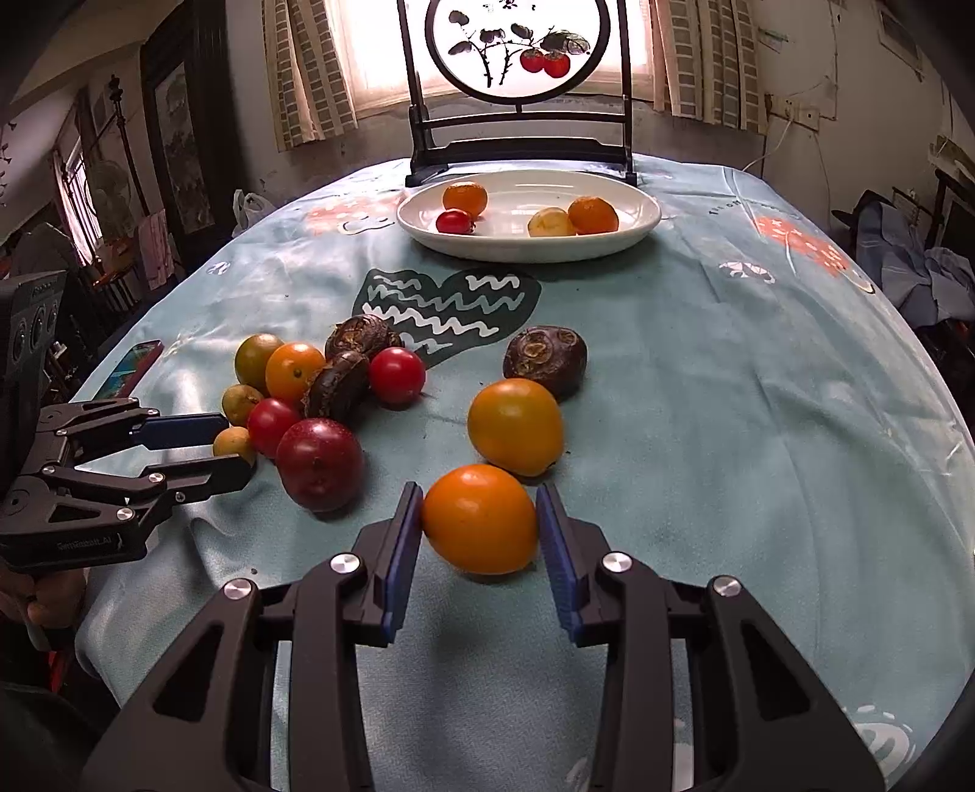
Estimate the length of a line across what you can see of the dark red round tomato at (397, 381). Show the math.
Physical size ≈ 3.0 cm
Edge pixels: (397, 347), (397, 405)
Apparent size = 405 − 347 = 58 px
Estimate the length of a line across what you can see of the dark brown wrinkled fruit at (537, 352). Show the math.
Physical size ≈ 4.1 cm
Edge pixels: (510, 341), (584, 372)
Apparent size = √((584 − 510)² + (372 − 341)²) = 80 px
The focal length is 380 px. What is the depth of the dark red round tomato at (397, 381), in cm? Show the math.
Distance = focal length × physical size ÷ apparent size = 380 × 3.0 ÷ 58 = 19.7 cm
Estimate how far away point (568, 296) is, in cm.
24.5
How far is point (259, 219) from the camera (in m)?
1.026
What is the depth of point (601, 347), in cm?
20.5
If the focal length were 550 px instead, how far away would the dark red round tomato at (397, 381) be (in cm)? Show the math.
Distance = focal length × physical size ÷ apparent size = 550 × 3.0 ÷ 58 = 28.4 cm
